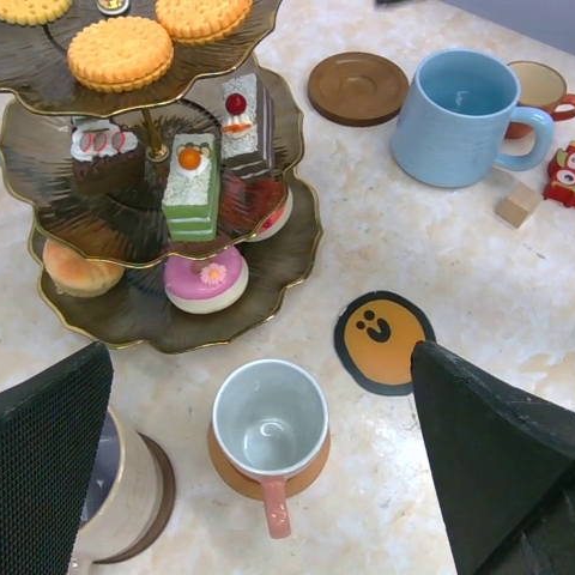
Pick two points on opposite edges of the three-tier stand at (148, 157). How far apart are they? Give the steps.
True size ≈ 19.8 cm
Edges: (7, 185), (301, 128)
Apparent size = √((301 − 7)² + (185 − 128)²) = 299 px
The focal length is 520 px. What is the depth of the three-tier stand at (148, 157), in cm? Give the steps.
Depth = focal length × true size ÷ apparent size = 520 × 19.8 ÷ 299 = 34.4 cm
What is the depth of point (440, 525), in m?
0.356
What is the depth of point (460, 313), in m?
0.435
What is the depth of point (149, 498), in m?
0.319
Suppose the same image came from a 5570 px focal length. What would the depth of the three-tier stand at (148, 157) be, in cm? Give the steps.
Depth = focal length × true size ÷ apparent size = 5570 × 19.8 ÷ 299 = 368.8 cm
